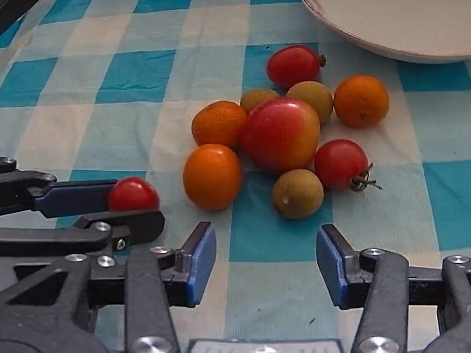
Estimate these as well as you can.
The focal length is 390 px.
Question: How wide does the hand have to open to take the big red apple at (281,134)?
[A] 4 centimetres
[B] 14 centimetres
[C] 7 centimetres
[D] 27 centimetres
Answer: A

Question: How far from the camera would you say the big red apple at (281,134) is?
[A] 38 centimetres
[B] 19 centimetres
Answer: B

